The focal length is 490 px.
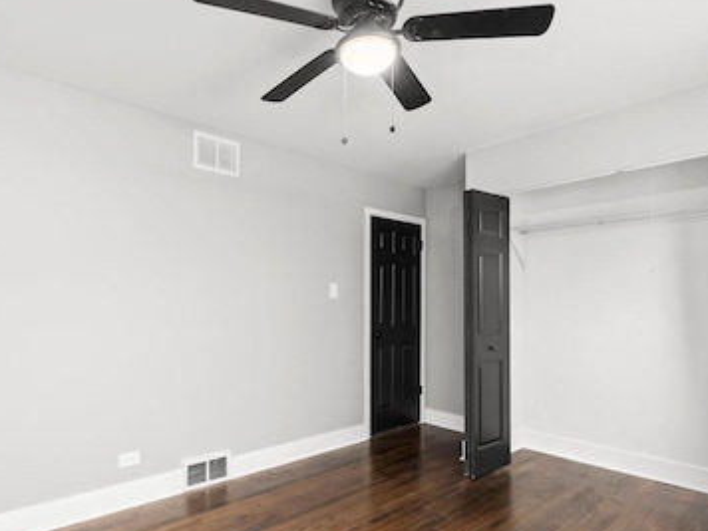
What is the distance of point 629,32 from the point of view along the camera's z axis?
8.61 ft

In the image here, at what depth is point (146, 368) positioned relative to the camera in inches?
126

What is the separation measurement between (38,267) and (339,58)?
2.10m

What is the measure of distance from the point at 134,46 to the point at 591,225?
3580mm

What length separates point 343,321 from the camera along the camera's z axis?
4598 mm

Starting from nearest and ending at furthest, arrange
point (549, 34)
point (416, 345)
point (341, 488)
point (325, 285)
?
1. point (549, 34)
2. point (341, 488)
3. point (325, 285)
4. point (416, 345)

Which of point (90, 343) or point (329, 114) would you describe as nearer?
point (90, 343)

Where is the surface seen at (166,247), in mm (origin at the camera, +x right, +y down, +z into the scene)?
(-1324, -107, 3389)

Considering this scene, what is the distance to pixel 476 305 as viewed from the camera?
12.6 feet

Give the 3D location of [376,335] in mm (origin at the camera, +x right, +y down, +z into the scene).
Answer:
(212, 727, 4912)

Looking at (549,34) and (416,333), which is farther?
(416,333)

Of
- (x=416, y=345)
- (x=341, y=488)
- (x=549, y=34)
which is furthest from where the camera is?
(x=416, y=345)

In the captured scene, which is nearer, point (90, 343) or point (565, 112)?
point (90, 343)

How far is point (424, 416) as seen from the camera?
17.5ft

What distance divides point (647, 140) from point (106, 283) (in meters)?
3.58

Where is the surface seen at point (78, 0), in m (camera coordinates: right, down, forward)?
(-1.24, -1.16, 2.25)

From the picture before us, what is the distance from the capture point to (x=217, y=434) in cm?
354

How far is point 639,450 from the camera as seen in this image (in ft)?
12.4

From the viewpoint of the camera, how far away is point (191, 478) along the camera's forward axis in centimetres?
331

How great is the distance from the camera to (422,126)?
376 cm

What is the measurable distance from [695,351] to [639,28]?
2303 mm

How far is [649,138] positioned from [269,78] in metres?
2.42

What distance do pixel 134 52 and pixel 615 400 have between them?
163 inches
